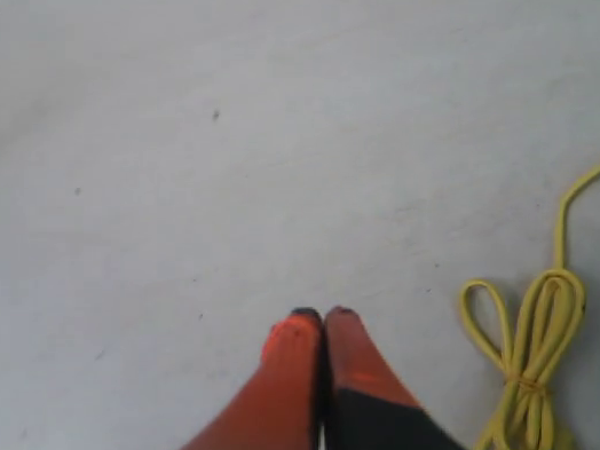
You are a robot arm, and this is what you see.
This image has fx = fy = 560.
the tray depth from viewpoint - no tray in this image
camera range to the point at [290, 4] - 346 millimeters
the coil camera depth - 270 millimeters
